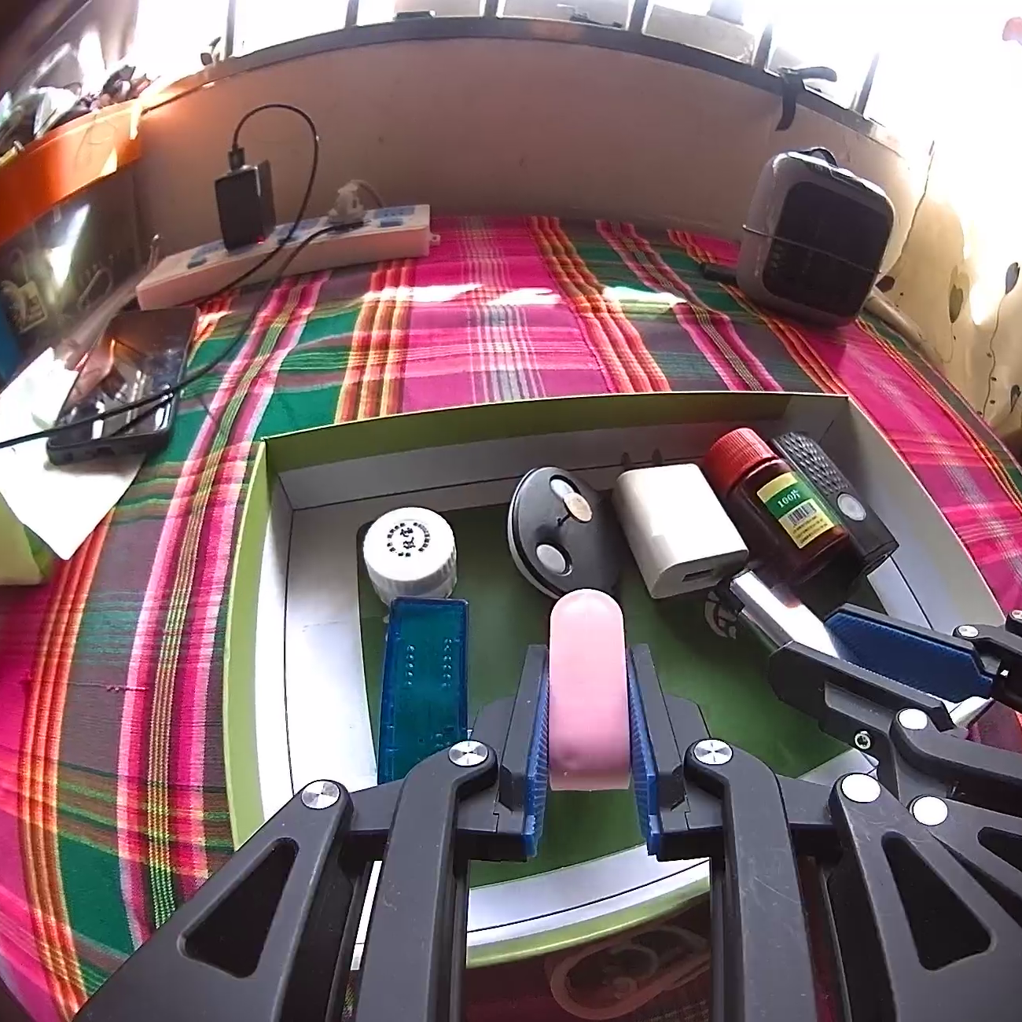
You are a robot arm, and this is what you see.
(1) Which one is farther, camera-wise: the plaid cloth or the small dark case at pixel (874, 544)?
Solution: It would be the plaid cloth.
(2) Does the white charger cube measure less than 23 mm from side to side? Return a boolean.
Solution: false
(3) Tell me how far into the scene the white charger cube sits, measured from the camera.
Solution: About 143 mm.
